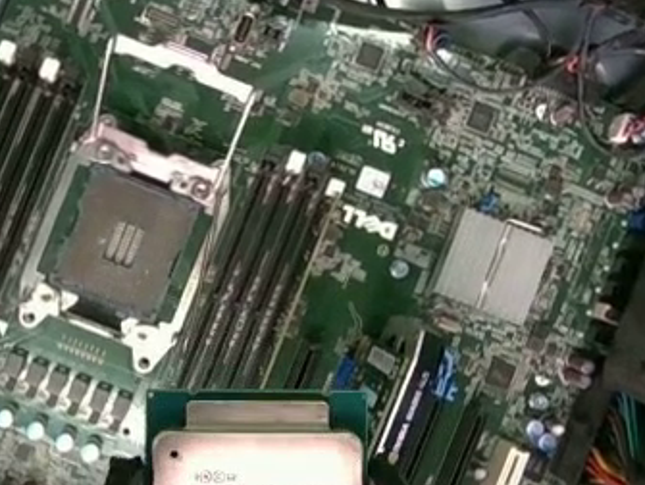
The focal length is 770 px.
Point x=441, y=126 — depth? 35.9 cm
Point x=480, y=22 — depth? 37.0 cm
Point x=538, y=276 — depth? 35.7 cm
